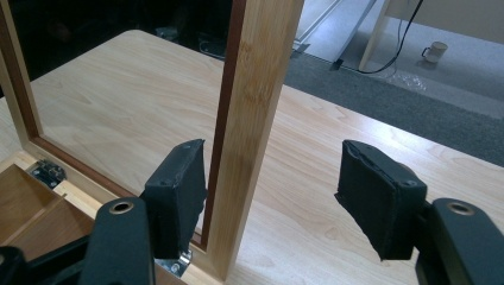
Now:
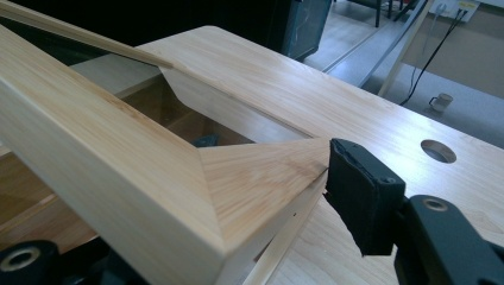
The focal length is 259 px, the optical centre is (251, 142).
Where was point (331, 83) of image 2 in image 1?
hidden
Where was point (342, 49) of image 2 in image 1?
[324, 4]
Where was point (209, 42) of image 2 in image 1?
[127, 56]
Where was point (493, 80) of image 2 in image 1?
[490, 23]
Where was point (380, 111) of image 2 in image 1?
[330, 126]
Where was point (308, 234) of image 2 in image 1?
out of view
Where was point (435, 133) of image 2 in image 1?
[397, 149]
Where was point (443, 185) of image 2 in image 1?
hidden
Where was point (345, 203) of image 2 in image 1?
on the gripper
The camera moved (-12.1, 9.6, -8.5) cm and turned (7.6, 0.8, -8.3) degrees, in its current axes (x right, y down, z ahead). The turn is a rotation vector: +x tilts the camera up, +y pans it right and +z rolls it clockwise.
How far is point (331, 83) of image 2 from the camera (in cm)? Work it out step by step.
Same point in image 1: hidden, so can't triangulate
Depth ≈ 49.7 cm
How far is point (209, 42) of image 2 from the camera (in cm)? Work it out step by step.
Same point in image 1: (127, 56)
Lens distortion: small
With the camera's turn undone = (127, 56) rotated by (-7.6, -0.8, 8.3) degrees = (138, 76)
Disparity in x = 138 - 209 = -71 px
Pixels from centre = 138 - 251 = -113 px
Depth = (focal length × move right - pixels from centre × move ahead) / disparity = (259 × (-12.1) - (-113) × (-8.5)) / (-71) = (-3133.9 - 960.5) / (-71) = -4094.4 / (-71) = 57.7 cm
